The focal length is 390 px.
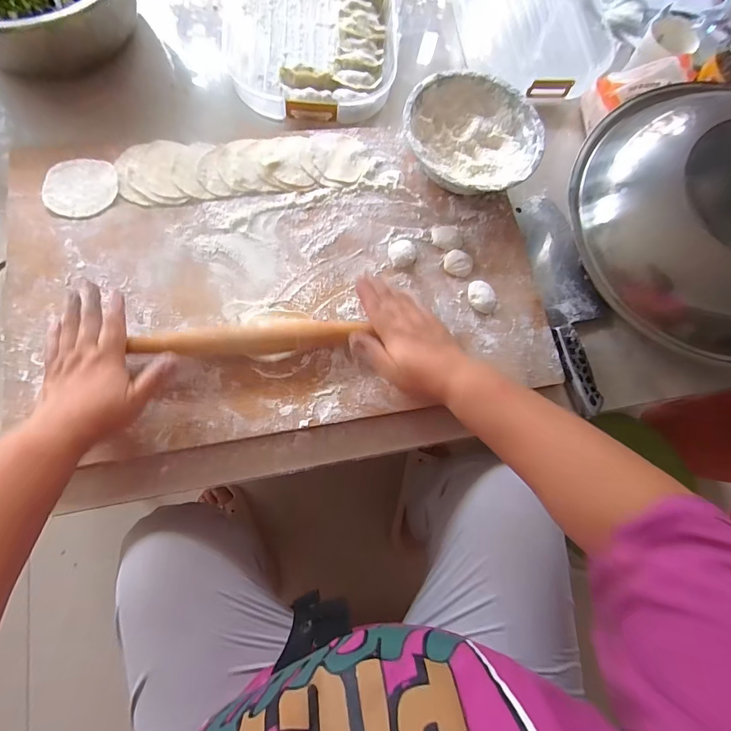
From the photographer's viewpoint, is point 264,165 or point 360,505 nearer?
point 264,165

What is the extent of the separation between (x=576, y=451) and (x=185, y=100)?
0.599 meters

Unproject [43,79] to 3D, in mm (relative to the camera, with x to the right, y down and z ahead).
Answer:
(-387, -344, 469)

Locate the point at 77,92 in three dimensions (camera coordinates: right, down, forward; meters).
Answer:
(-0.355, -0.336, 0.480)

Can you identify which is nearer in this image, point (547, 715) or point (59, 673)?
point (547, 715)

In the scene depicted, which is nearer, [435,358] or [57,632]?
[435,358]

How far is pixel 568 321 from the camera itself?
1.532ft

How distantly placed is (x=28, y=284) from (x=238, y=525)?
0.528 m

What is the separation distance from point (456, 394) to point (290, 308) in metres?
0.198

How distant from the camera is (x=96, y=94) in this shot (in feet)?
1.595

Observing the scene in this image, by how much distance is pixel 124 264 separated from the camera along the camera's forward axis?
1.339ft

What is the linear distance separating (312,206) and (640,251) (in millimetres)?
359

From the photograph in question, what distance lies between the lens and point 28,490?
10.62 inches

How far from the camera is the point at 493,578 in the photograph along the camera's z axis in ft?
1.327

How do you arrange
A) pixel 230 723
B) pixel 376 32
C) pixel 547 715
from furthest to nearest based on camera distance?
pixel 376 32 → pixel 230 723 → pixel 547 715

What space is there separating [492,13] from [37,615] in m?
1.250

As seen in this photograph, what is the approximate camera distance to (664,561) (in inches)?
8.96

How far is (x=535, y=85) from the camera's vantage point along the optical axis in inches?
21.09

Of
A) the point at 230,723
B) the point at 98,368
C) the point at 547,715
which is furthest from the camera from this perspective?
the point at 98,368

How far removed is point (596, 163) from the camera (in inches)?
16.43

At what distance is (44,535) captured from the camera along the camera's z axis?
71.3 centimetres

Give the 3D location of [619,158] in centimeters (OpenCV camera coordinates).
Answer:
(27.9, -22.7, 42.8)

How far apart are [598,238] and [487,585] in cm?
39.4
